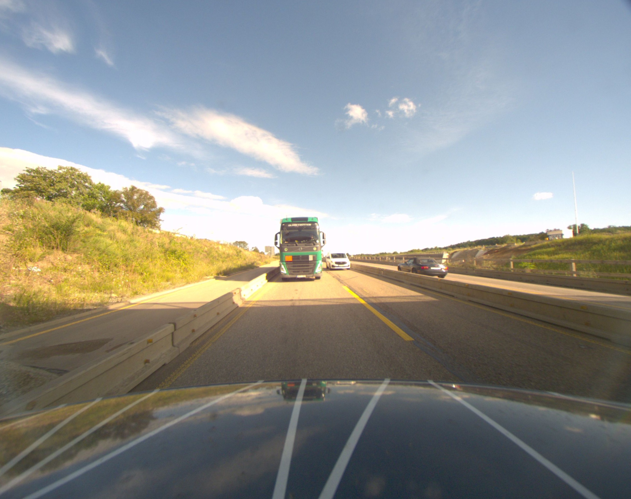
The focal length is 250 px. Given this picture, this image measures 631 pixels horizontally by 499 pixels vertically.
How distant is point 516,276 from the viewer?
14.6 m

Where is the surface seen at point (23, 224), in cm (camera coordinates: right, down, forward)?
(-1442, -121, 1151)

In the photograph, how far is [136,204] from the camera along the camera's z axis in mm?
51259

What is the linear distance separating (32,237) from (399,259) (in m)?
33.4

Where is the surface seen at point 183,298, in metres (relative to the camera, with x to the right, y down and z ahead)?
(-5.42, 2.02, 9.72)

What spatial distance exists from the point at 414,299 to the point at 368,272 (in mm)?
10485

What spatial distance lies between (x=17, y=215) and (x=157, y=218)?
1815 inches

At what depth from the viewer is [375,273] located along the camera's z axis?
55.2 ft

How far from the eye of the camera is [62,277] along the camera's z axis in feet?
33.5

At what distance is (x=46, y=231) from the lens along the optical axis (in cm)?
1174

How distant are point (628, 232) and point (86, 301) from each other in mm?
67712

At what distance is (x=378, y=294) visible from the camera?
31.1ft

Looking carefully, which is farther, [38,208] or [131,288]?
[38,208]

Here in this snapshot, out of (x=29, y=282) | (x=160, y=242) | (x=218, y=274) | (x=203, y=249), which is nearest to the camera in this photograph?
(x=29, y=282)

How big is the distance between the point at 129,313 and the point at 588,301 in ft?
47.7

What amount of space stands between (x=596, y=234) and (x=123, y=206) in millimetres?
93568

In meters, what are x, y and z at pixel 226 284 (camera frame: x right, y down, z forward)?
(-5.24, 2.07, 14.02)

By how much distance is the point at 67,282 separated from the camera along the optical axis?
1017cm

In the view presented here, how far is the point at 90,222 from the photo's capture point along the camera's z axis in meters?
15.3

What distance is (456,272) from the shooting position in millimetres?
11690

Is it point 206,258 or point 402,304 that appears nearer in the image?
point 402,304

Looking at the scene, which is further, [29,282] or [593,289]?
[593,289]

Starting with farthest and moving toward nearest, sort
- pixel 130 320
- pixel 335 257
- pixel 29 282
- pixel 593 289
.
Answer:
pixel 335 257, pixel 593 289, pixel 29 282, pixel 130 320
